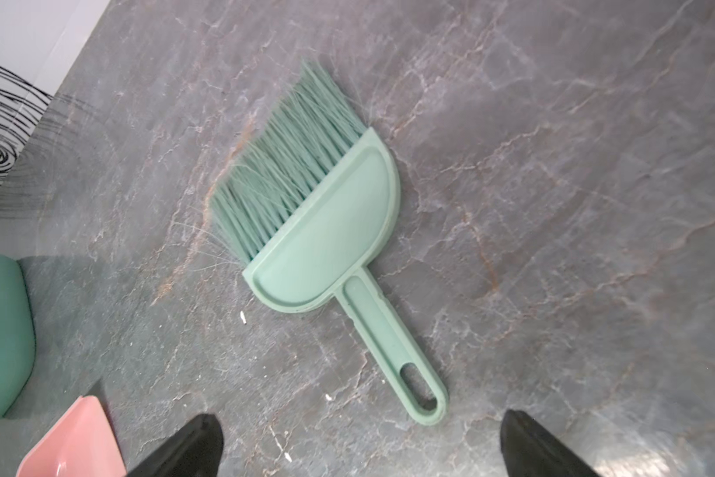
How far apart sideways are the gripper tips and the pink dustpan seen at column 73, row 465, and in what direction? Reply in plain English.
11.5in left or so.
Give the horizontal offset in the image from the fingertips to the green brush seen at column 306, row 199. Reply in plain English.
About 1.2in left.
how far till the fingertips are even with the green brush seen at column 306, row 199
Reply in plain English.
About 4.7in, forward only.
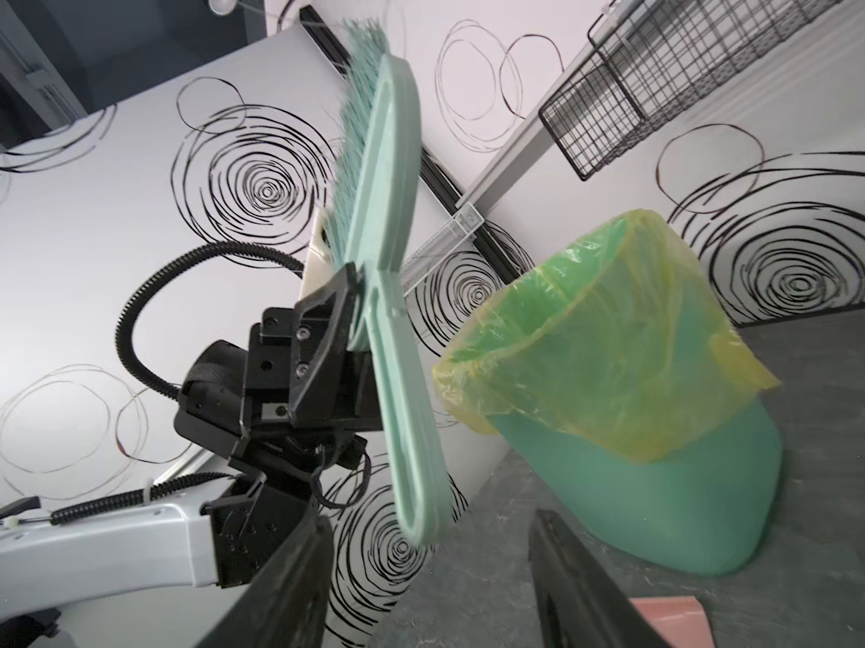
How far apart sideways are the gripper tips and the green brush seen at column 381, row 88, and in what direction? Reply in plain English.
0.6in left or so.
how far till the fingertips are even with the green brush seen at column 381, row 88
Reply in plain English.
About 3.5in, forward only.
